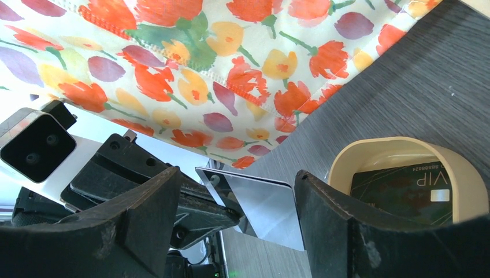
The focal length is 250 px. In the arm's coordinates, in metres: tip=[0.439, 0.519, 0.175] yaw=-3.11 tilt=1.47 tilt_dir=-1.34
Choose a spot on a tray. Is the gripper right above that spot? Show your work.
Tray: at (392, 147)
Going straight down, the gripper lands at: (378, 197)
Error right in the image ≈ 0.027 m
Error up in the image ≈ 0.031 m
Image right, in the arm's axes = (cos(yaw), sin(yaw)) = (cos(-3.11), sin(-3.11)) = (-1.000, -0.032)
Image up, in the arm's axes = (-sin(yaw), cos(yaw)) = (0.032, -1.000)
Move = error right × image right + error up × image up = 0.027 × (-1.000, -0.032) + 0.031 × (0.032, -1.000) = (-0.026, -0.032) m
New position = tip + move = (0.439, 0.519) + (-0.026, -0.032) = (0.413, 0.487) m
Length of the move = √((-0.026)² + (-0.032)²) = 0.041 m
Lined up (within 0.02 m)? 0.041 ≥ 0.02, so no
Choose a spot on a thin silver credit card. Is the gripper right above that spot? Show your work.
Thin silver credit card: at (266, 208)
Going straight down, the gripper lands at: (378, 197)
Error right in the image ≈ 0.006 m (measured parallel to the ground, though from here the point appears left of the landing spot)
Error up in the image ≈ -0.021 m
Image right, in the arm's axes = (cos(yaw), sin(yaw)) = (cos(-3.11), sin(-3.11)) = (-1.000, -0.032)
Image up, in the arm's axes = (-sin(yaw), cos(yaw)) = (0.032, -1.000)
Move = error right × image right + error up × image up = 0.006 × (-1.000, -0.032) + (-0.021) × (0.032, -1.000) = (-0.007, 0.021) m
New position = tip + move = (0.439, 0.519) + (-0.007, 0.021) = (0.432, 0.540) m
Length of the move = √((-0.007)² + 0.021²) = 0.022 m
Lined up (within 0.02 m)? 0.022 ≥ 0.02, so no
